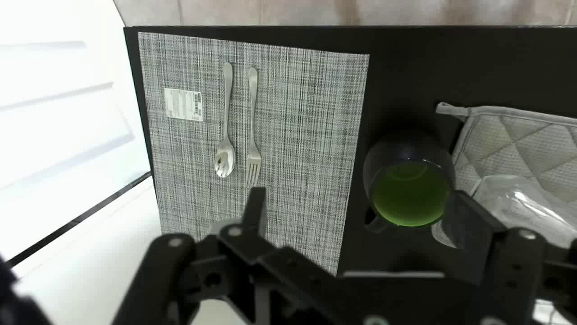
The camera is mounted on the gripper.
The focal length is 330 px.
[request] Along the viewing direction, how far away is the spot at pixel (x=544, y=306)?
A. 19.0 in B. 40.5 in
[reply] A
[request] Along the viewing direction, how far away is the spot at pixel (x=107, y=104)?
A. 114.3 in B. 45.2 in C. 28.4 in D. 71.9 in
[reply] B
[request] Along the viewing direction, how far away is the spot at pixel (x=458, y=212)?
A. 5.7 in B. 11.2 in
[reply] A
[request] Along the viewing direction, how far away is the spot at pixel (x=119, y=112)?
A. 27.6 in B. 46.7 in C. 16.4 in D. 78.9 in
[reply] B
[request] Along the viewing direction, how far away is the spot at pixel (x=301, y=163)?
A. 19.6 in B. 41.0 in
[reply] A
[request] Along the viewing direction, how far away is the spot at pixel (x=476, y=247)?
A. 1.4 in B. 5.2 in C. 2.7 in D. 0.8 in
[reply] B
